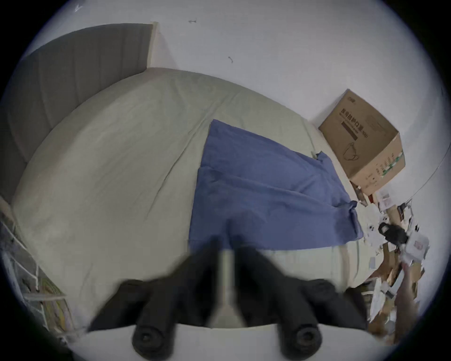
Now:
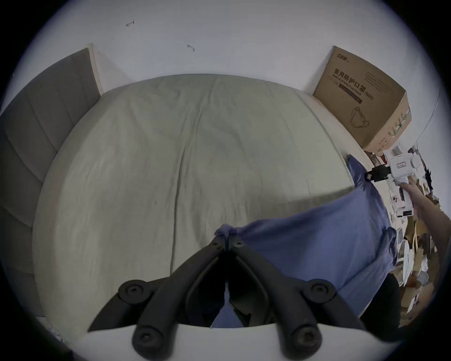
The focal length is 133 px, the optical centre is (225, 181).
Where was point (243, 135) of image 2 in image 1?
[247, 125]
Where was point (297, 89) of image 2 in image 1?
[305, 119]
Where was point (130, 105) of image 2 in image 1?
[174, 83]
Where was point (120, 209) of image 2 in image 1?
[154, 129]
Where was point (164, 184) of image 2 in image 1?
[189, 127]
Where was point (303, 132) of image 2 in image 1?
[293, 141]
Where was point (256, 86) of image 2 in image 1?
[270, 104]
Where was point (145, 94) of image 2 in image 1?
[186, 80]
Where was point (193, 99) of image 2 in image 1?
[221, 95]
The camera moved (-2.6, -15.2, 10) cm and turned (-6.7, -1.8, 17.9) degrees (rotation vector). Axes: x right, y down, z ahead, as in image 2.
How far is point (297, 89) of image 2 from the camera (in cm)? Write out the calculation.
Match in image 1: (305, 119)
Lens distortion: too large to triangulate
Estimated depth ≈ 72.0 cm
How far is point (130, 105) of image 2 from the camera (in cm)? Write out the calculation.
Match in image 1: (174, 83)
Lens distortion: too large to triangulate
Estimated depth ≈ 35.9 cm
